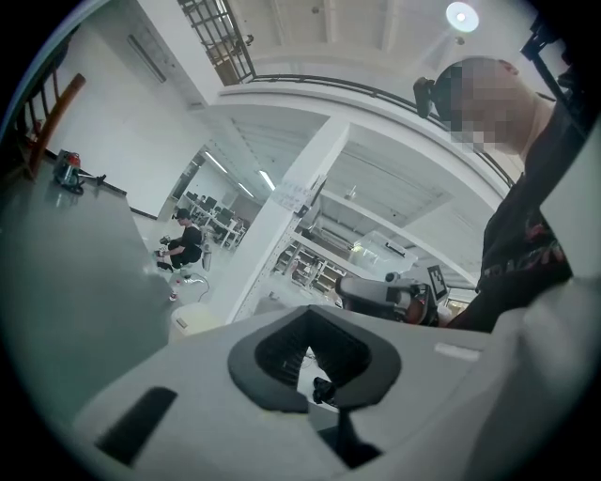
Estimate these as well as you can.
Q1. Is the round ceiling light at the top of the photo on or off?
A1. It is on

Q2. How far off is the spot at <385, 193> from whoever took this picture in mm? A rough figure will do.
A2. 2136

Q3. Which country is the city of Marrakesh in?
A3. Morocco

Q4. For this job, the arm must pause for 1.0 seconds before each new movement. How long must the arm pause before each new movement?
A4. The arm must pause for 1.0 seconds before each new movement.

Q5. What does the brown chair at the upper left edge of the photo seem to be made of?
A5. Wood

Q6. Estimate the distance between the camera and the spot at <424, 282>. Answer in mm. A rough figure will do.
A6. 172

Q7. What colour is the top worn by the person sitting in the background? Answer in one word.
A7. Black

